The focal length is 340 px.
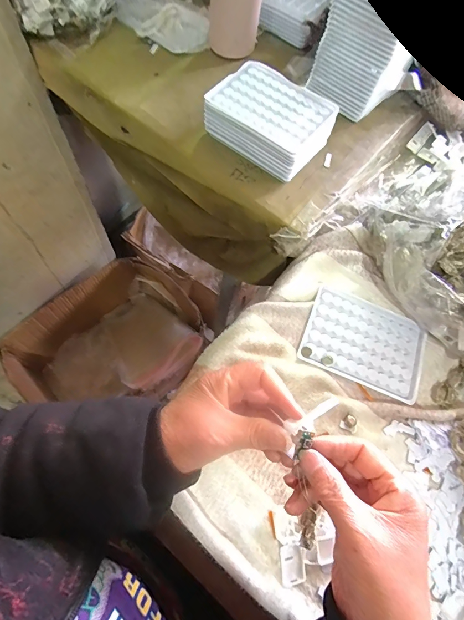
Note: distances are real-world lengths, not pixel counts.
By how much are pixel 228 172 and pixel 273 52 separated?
317 millimetres

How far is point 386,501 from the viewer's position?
21.0cm

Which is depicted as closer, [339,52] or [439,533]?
[439,533]

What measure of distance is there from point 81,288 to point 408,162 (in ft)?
2.418

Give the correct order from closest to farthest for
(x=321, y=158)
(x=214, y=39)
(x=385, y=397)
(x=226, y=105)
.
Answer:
1. (x=385, y=397)
2. (x=226, y=105)
3. (x=321, y=158)
4. (x=214, y=39)

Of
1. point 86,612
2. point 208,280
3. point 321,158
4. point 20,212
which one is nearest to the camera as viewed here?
point 86,612

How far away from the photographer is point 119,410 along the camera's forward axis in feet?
0.794

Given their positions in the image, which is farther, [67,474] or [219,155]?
[219,155]

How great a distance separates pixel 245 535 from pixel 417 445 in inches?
7.31

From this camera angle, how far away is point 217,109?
0.395 m

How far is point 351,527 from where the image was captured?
197 millimetres

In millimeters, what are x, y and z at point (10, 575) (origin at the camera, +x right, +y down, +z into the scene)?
(-112, 134, 172)

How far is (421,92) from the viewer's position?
486 millimetres

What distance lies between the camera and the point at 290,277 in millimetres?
400

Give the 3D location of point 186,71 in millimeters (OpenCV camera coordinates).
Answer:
(-65, -340, 487)

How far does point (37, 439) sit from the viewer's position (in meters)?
0.234

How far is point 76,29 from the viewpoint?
0.496 metres

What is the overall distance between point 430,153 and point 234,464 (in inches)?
20.39

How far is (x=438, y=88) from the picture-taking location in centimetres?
48.2

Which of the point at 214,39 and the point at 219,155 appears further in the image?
the point at 214,39

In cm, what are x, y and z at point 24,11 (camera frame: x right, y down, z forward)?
(-26.9, -38.7, 44.3)

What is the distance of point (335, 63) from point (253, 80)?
0.120m

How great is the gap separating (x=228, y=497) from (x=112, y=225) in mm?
1044
